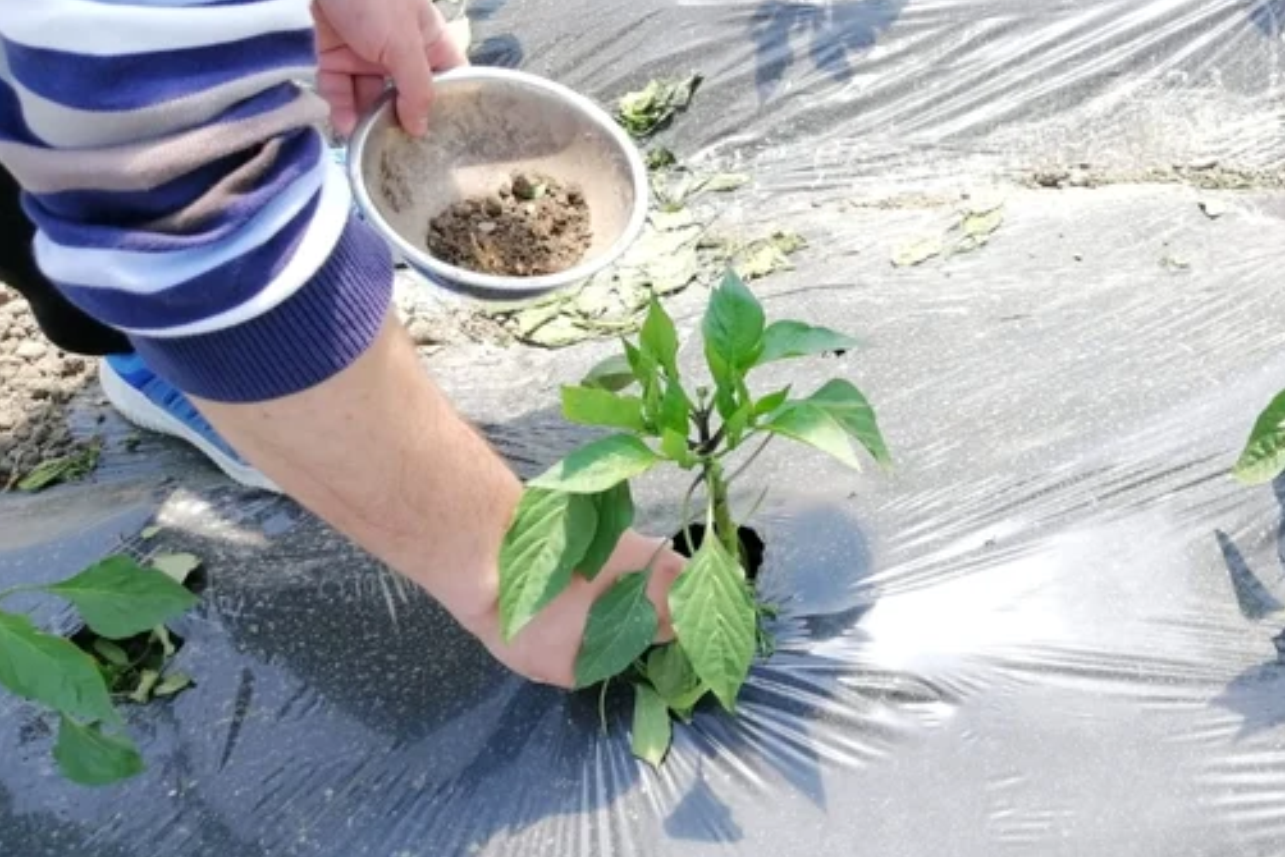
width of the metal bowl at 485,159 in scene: 16.8 cm
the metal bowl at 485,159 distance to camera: 117.4 cm
